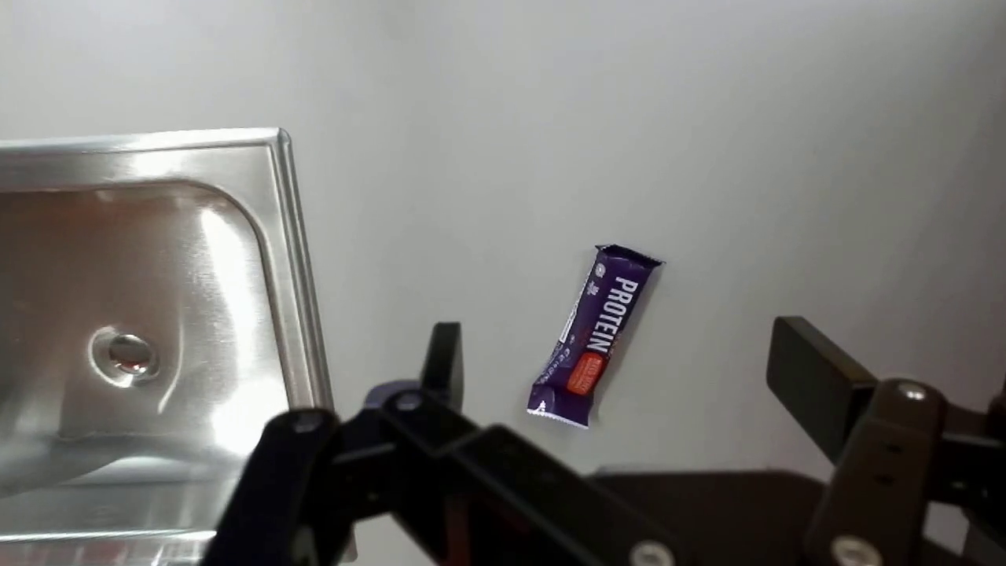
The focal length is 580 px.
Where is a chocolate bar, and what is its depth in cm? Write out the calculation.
Location: (560, 399)
Endpoints: (554, 418), (631, 250)
Apparent size = sqrt((631 - 554)^2 + (418 - 250)^2) = 185 px
Real size ≈ 13.5 cm
Depth = focal length * real size / apparent size = 580 * 13.5 / 185 = 42.3 cm
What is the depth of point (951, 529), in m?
0.47
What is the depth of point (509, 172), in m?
0.39
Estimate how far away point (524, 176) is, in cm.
38.8
